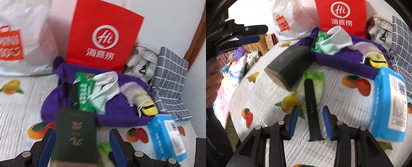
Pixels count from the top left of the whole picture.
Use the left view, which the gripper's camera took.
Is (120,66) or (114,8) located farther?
(120,66)

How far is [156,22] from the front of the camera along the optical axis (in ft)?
1.605

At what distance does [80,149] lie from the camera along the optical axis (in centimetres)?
16.9

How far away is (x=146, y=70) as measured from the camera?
0.491 m

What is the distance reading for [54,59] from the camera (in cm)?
37.3

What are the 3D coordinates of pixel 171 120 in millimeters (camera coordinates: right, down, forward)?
(222, 107, 323)

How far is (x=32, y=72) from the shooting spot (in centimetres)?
31.4

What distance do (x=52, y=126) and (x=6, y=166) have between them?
206mm

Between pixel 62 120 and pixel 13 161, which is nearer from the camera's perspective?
pixel 13 161

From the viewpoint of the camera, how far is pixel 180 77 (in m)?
0.521

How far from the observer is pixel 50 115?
0.770 feet

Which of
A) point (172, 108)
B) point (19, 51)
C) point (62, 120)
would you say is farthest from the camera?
point (172, 108)

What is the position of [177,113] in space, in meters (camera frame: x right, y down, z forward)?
(0.332, 0.115, 0.435)

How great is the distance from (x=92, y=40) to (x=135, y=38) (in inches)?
5.98

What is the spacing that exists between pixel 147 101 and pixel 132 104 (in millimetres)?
53

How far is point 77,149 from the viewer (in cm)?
16.7

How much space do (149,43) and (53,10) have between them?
462mm
